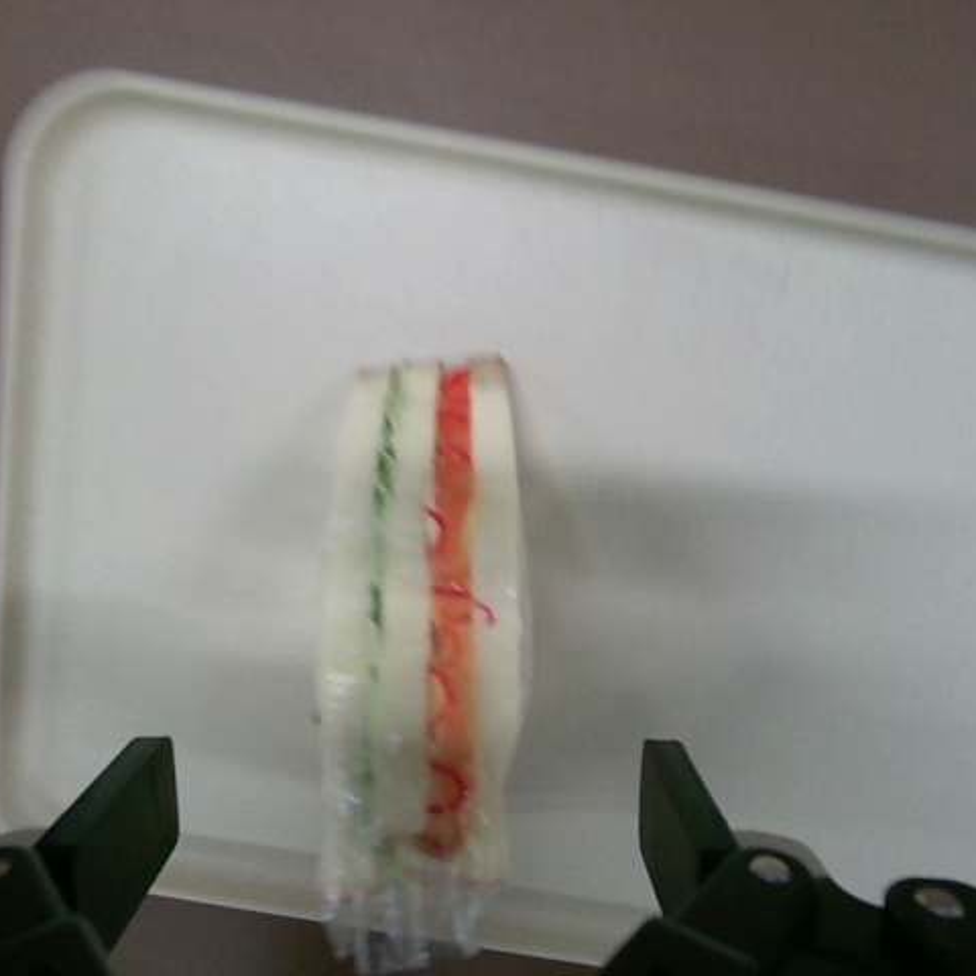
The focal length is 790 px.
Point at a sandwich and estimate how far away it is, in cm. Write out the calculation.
Position in the image: (425, 672)
Opposite edges: (318, 660), (527, 670)
Span in the image = √((527 - 318)² + (670 - 660)²) = 209 px
Actual span ≈ 5.1 cm
Distance from the camera = focal length · actual span / span in the image = 790 · 5.1 / 209 = 19.3 cm
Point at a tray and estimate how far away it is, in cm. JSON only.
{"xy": [794, 511], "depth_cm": 25.8}
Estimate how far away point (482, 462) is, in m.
0.209
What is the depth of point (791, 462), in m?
0.255
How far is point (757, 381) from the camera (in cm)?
24.9
